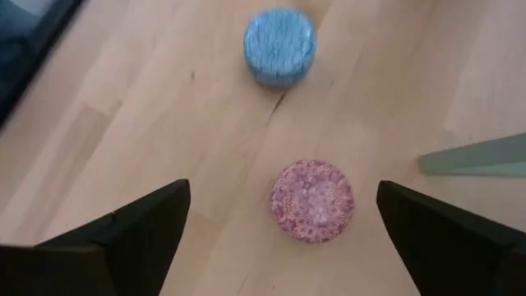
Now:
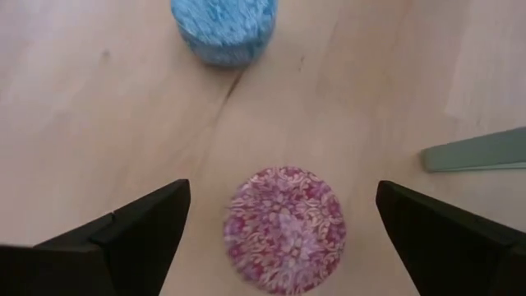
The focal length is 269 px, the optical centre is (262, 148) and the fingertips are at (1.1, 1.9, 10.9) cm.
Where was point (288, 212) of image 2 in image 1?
[315, 189]
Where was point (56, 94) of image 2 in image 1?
[158, 102]
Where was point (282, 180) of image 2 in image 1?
[312, 168]
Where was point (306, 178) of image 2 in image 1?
[329, 168]
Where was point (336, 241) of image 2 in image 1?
[346, 211]
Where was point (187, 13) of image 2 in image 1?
[255, 53]
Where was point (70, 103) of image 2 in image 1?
[167, 108]
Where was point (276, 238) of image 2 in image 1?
[306, 205]
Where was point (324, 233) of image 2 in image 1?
[338, 205]
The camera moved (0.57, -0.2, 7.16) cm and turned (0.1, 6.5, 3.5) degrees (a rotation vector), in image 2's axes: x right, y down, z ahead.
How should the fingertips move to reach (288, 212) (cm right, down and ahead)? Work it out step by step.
Same point in image 1: (315, 189)
Lens distortion: small
Without the rotation = (315, 189) rotated by (-0.1, -6.5, -3.5) degrees = (286, 186)
Shift in y = 186 - 212 = -26 px
Pixels from centre = 186 - 148 = 38 px
Depth = (focal length · move down - pixels from centre · move ahead) / shift = (269 · (-0.2) - 38 · 7.16) / (-26) = (-53.8 - 272.08) / (-26) = -325.88 / (-26) = 12.5 cm
Right of the camera = (x - centre x) · depth / focal length = (288 - 262) · 12.5 / 269 = 1.2 cm
Down from the camera = (y - centre y) · depth / focal length = (212 - 148) · 12.5 / 269 = 3.0 cm
From the fingertips = (right, down, depth) - fingertips = (1.2, 3.0, 12.5) - (1.1, 1.9, 10.9) = (0.1, 1.1, 1.6) cm
Would the fingertips close on that exact spot? maybe
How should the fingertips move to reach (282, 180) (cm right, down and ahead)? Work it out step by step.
Same point in image 1: (312, 168)
Lens distortion: small
Without the rotation = (312, 168) rotated by (-0.1, -6.5, -3.5) degrees = (282, 166)
Shift in y = 166 - 180 = -14 px
Pixels from centre = 166 - 148 = 18 px
Depth = (focal length · move down - pixels from centre · move ahead) / shift = (269 · (-0.2) - 18 · 7.16) / (-14) = (-53.8 - 128.88) / (-14) = -182.68 / (-14) = 13.0 cm
Right of the camera = (x - centre x) · depth / focal length = (282 - 262) · 13.0 / 269 = 1.0 cm
Down from the camera = (y - centre y) · depth / focal length = (180 - 148) · 13.0 / 269 = 1.5 cm
From the fingertips = (right, down, depth) - fingertips = (1.0, 1.5, 13.0) - (1.1, 1.9, 10.9) = (-0.1, -0.4, 2.1) cm
Would the fingertips close on that exact spot? no
